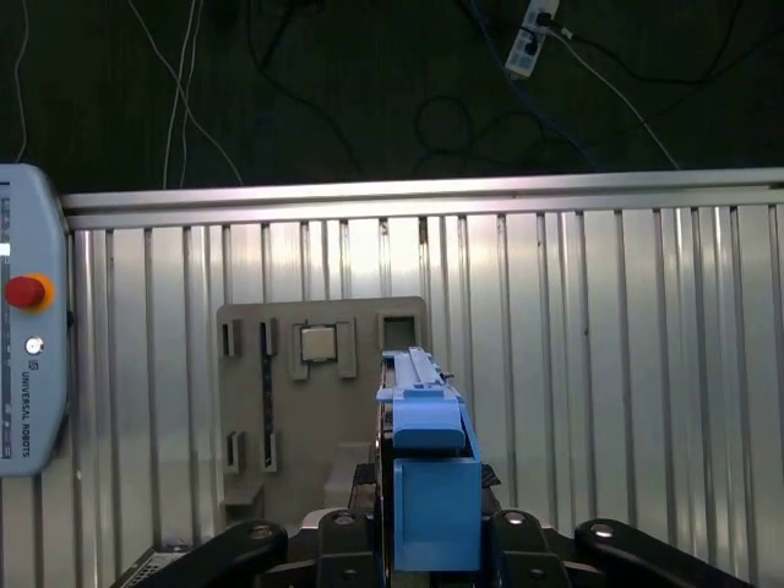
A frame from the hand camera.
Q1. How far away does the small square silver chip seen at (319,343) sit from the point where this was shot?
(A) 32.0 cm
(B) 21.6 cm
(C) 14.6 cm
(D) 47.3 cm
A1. (D) 47.3 cm

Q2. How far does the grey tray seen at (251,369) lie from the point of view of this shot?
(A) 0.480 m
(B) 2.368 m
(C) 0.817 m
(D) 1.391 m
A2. (A) 0.480 m

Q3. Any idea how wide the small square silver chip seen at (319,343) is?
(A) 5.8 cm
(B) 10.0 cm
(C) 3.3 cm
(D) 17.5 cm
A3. (C) 3.3 cm

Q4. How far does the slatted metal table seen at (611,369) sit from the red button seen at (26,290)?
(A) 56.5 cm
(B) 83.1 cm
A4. (A) 56.5 cm

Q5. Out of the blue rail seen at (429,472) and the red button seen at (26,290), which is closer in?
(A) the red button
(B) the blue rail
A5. (B) the blue rail

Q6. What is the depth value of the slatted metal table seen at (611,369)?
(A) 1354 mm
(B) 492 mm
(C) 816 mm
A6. (B) 492 mm

